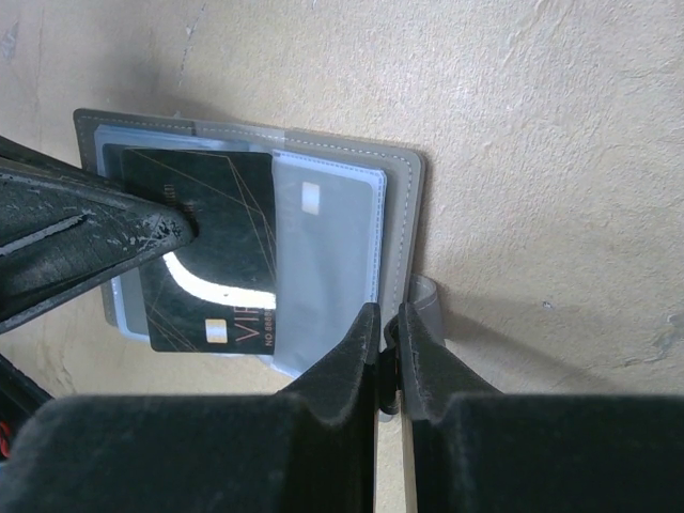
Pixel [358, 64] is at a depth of 15.3 centimeters.
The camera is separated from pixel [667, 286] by 11.6 centimeters.
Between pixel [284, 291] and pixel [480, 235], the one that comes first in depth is pixel [480, 235].
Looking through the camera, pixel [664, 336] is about 11.9 centimeters away.
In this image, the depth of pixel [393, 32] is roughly 14.4 centimeters.
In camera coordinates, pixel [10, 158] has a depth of 17.1 centimeters.
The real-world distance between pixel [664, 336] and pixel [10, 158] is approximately 21.6 centimeters.
